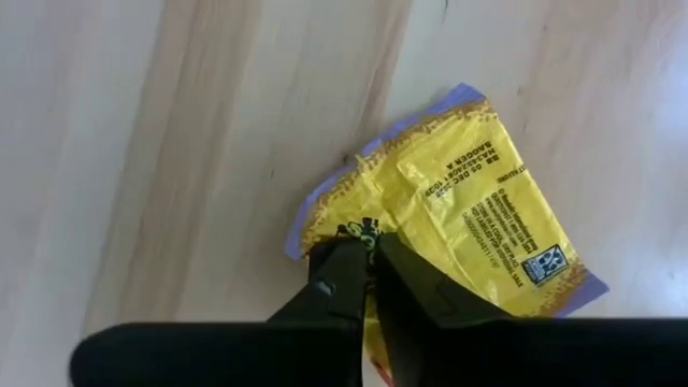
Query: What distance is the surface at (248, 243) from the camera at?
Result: 9.9 cm
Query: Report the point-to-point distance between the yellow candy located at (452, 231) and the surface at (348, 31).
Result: 6.4 cm
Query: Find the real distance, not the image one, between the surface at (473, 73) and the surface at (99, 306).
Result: 12.5 cm
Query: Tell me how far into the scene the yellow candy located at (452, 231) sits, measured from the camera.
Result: 9.8 cm
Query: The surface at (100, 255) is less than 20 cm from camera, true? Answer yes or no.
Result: Yes
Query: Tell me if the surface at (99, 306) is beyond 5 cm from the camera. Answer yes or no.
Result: Yes
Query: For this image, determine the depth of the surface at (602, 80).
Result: 10.8 cm
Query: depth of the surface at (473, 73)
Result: 10.4 cm
